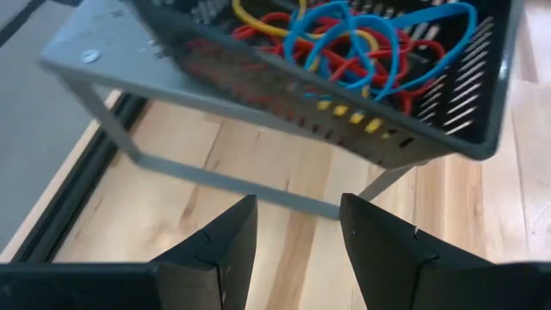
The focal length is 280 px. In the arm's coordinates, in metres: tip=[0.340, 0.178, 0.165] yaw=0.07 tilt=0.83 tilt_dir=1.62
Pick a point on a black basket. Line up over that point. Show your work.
Black basket: pixel (454, 124)
Going straight down, the gripper lands at: (284, 263)
Offset right in the picture: about 0.069 m
Offset up in the picture: about 0.037 m
Picture right, in the arm's axes = (cos(yaw), sin(yaw)) = (cos(0.07), sin(0.07)) = (0.998, 0.070)
Picture up, in the arm's axes = (-sin(yaw), cos(yaw)) = (-0.070, 0.998)
Move = offset right * picture right + offset up * picture up = 0.069 * (0.998, 0.070) + 0.037 * (-0.070, 0.998) = (0.066, 0.042) m
Target = tip + move = (0.340, 0.178) + (0.066, 0.042) = (0.406, 0.220) m
Distance to move = sqrt(0.066^2 + 0.042^2) = 0.078 m
Already lined up (within 0.02 m)? 0.078 >= 0.02, so no
